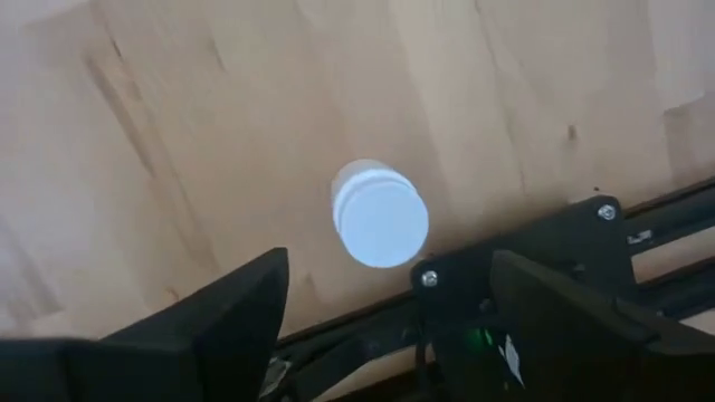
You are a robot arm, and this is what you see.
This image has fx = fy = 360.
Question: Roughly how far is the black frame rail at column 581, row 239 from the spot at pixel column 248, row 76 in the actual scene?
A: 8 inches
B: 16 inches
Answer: A

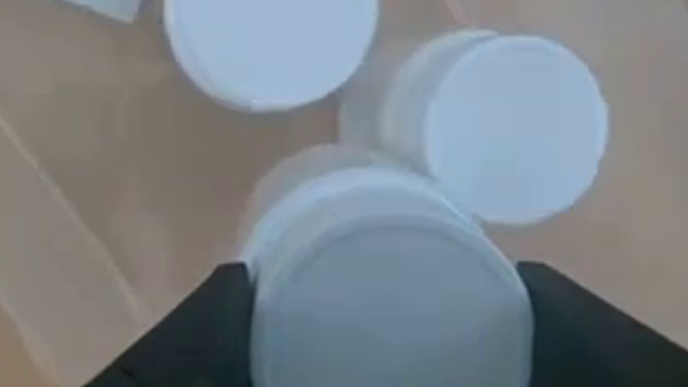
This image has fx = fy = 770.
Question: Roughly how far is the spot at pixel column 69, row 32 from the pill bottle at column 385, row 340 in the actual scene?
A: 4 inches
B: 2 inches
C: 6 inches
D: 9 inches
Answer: C

